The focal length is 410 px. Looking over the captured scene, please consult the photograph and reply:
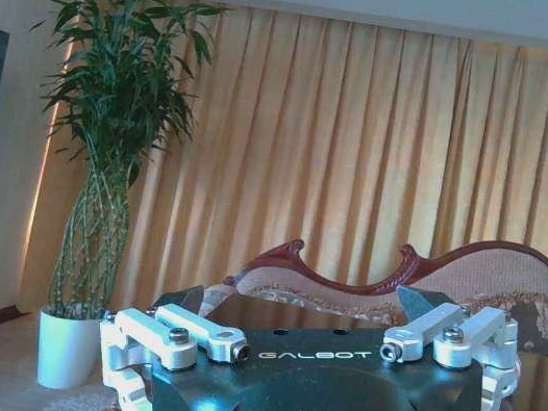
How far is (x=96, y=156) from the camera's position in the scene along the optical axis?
6.724 ft

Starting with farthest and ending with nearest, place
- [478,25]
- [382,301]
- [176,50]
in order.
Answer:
[176,50] > [478,25] > [382,301]

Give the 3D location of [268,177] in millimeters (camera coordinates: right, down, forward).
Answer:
(-37, -186, 2712)

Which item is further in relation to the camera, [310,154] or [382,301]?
[310,154]

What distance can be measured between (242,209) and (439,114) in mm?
1417

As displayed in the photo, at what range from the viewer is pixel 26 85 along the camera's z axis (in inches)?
99.22

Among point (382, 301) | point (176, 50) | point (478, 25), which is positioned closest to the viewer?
point (382, 301)

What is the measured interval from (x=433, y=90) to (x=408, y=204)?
2.502ft

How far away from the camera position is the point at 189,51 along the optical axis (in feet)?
9.120

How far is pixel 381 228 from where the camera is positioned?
2.624 m

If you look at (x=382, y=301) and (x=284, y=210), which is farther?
(x=284, y=210)

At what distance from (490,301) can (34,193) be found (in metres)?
2.791

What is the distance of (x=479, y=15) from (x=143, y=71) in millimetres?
1856

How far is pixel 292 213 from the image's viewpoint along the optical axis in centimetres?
268.8

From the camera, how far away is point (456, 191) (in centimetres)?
262.0

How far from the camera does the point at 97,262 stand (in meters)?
2.149

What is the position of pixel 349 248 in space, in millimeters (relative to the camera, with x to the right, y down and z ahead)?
(487, 275, 2643)

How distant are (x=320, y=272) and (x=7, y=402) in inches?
68.12

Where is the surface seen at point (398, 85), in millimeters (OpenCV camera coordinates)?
(817, -787, 2660)

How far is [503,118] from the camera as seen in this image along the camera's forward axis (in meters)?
2.617

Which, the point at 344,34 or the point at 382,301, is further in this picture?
the point at 344,34

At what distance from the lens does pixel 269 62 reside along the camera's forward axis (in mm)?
2738

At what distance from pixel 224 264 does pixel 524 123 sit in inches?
85.03
